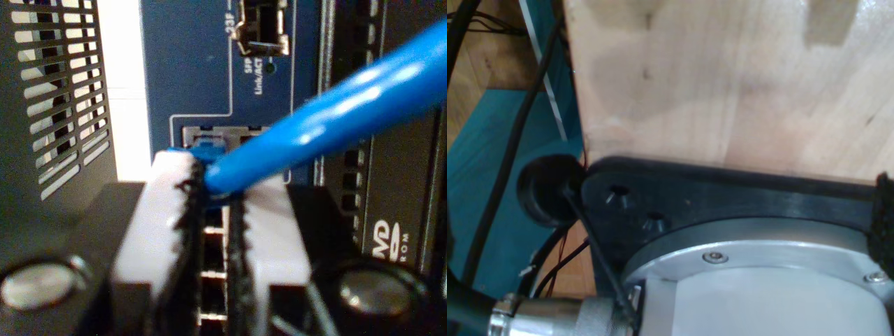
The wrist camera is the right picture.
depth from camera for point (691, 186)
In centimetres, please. approximately 12.5 cm
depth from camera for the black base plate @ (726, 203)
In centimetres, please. approximately 12.9 cm
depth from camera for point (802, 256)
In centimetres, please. approximately 13.0 cm
